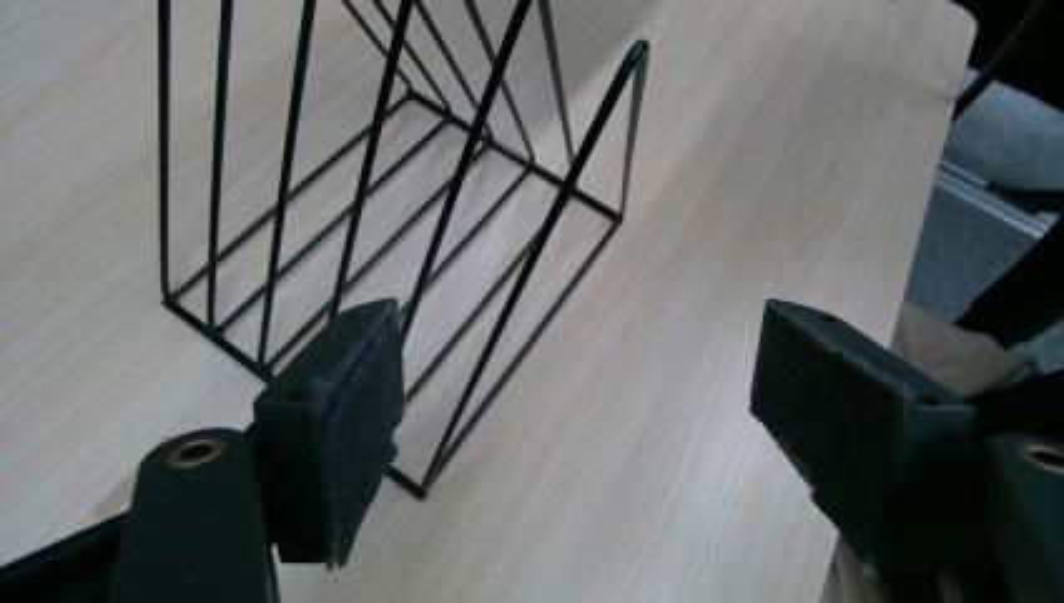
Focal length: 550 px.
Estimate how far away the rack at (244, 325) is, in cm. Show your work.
Actual span ~ 23.8 cm
Opposite edges: (161, 248), (603, 248)
Span in the image = 603 - 161 = 442 px
Depth = focal length * actual span / span in the image = 550 * 23.8 / 442 = 29.6 cm
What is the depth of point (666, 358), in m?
0.292
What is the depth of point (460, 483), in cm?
25.0
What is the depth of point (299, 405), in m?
0.064
